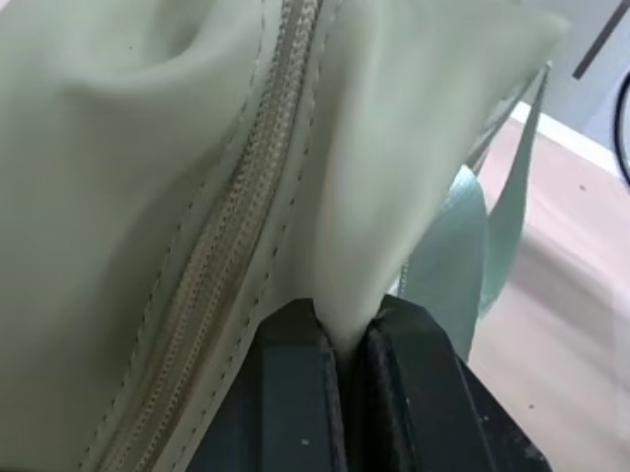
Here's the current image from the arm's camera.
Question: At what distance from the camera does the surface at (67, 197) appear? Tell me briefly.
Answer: Seen from the camera, the surface at (67, 197) lies at a depth of 9.7 cm.

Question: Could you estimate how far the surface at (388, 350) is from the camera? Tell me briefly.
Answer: In camera coordinates, the surface at (388, 350) has a depth of 7.6 cm.

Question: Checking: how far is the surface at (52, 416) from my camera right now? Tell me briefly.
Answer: Along the camera's viewing axis, the surface at (52, 416) is 10.4 cm out.

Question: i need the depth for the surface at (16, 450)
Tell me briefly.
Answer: Measured from the camera, the surface at (16, 450) is 10.5 cm away.

